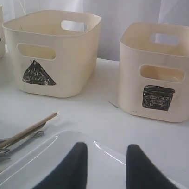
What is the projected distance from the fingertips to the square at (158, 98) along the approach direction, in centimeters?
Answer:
27.3 cm.
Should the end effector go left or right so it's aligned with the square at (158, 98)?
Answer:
Right.
